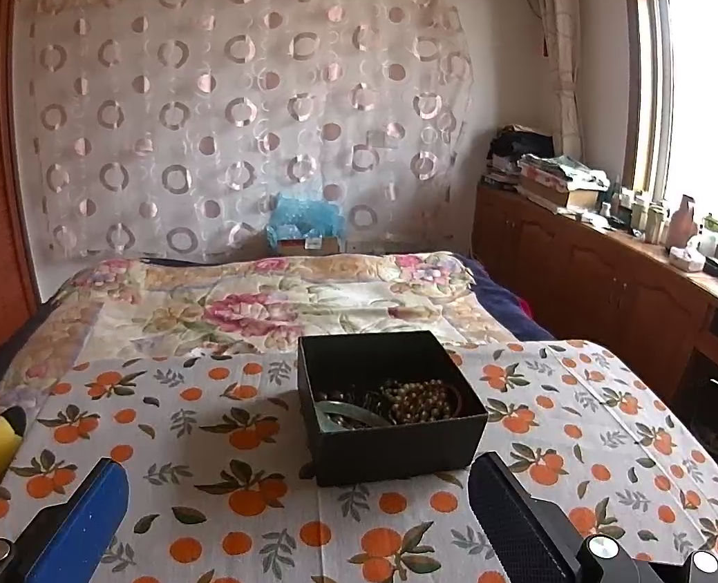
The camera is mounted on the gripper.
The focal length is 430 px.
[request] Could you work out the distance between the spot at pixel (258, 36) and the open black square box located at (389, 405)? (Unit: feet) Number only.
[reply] 6.5
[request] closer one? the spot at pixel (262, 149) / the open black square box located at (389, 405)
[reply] open black square box located at (389, 405)
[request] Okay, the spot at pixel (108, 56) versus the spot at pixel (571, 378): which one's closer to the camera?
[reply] spot at pixel (571, 378)
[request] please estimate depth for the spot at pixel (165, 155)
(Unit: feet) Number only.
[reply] 6.0
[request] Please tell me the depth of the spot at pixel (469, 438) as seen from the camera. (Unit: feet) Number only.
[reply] 1.0
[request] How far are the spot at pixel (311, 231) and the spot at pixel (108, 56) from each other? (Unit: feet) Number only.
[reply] 4.5
